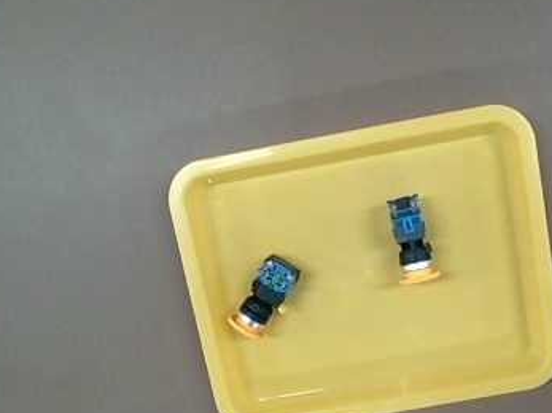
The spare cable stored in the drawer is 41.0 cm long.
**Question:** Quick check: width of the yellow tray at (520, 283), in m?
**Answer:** 0.335 m

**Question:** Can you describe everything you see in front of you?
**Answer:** A yellow tray with rounded corners sits on a plain grey-brown surface, towards the lower right of my view. Inside it are two similar parts with blue and black bodies, a silvery collar and an orange cap at one end. They look like push-button switches and lie apart from each other at different angles.

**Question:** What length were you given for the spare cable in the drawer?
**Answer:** 41.0 cm

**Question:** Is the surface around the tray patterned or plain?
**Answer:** Plain, with no obvious pattern

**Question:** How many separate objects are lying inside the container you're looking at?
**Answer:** There are two objects lying inside it.

